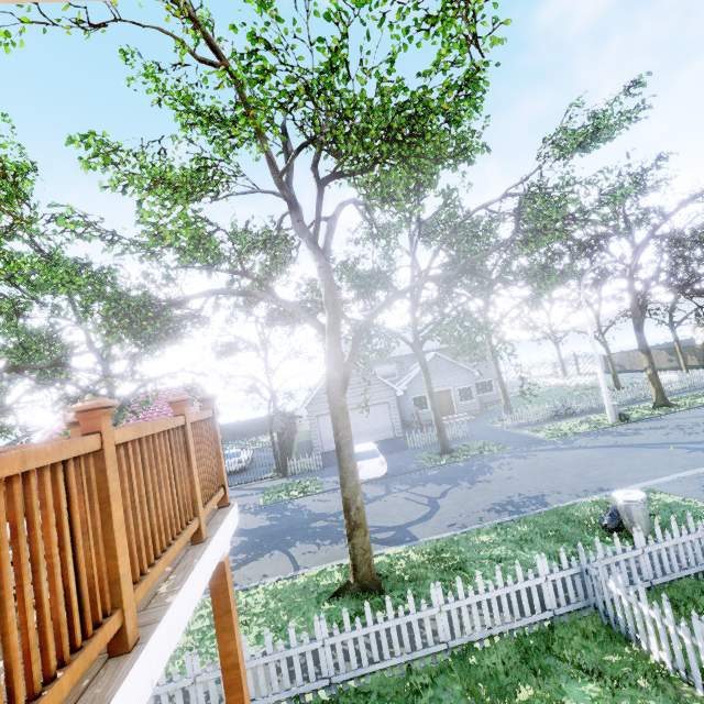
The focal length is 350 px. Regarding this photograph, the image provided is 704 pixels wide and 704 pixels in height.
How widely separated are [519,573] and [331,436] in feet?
57.7

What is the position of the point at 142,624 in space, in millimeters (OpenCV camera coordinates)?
(-1019, 1324, 1712)

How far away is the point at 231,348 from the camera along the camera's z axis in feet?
74.9

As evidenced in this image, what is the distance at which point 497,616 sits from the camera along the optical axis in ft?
19.9

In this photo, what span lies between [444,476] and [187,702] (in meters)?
12.0

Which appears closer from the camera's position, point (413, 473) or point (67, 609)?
point (67, 609)

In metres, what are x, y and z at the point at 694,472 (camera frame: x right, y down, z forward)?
(11.31, 3.98, 11.62)

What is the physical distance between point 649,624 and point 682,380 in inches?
1073

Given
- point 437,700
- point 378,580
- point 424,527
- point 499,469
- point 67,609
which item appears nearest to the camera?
point 67,609

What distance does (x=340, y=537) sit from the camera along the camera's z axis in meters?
11.6

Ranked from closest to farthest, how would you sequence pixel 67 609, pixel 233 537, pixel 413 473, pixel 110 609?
pixel 67 609
pixel 110 609
pixel 233 537
pixel 413 473

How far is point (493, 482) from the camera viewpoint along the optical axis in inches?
551

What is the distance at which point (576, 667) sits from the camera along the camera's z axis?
5.22 meters

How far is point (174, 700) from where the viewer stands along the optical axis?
240 inches

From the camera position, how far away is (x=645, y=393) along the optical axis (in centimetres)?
2584

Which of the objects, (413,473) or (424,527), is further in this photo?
(413,473)

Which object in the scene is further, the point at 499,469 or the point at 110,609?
the point at 499,469

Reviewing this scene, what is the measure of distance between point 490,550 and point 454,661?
3874 mm

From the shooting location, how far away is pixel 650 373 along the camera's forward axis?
69.4 ft

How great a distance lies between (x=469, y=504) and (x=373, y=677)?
295 inches

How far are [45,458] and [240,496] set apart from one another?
62.7 ft

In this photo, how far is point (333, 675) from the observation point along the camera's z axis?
5.66 meters

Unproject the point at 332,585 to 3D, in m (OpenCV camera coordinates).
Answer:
(-0.48, 5.85, 8.80)
